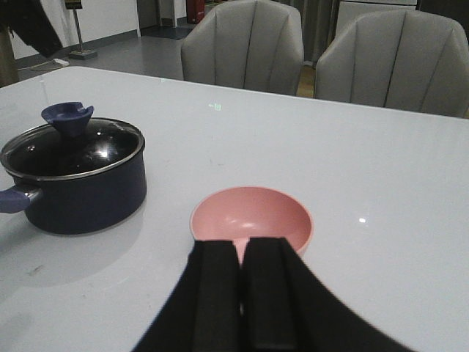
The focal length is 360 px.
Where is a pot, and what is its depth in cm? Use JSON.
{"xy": [75, 166], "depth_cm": 42.8}
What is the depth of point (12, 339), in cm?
33.3
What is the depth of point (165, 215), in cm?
49.3
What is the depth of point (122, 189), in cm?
45.6
